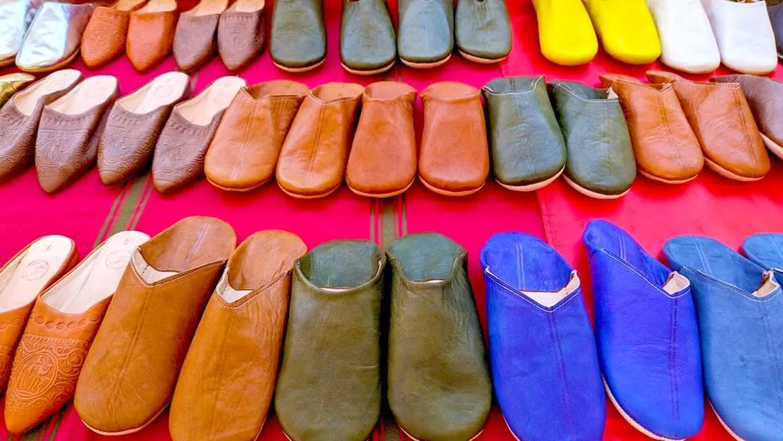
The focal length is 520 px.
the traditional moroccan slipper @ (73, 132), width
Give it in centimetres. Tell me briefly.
Looks like 8.4 cm.

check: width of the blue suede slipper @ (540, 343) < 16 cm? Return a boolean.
true

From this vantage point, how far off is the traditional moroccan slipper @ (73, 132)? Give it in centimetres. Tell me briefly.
The camera is 70.0 cm from the traditional moroccan slipper @ (73, 132).

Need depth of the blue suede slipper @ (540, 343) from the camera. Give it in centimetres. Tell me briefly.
Maybe 50.5 cm.

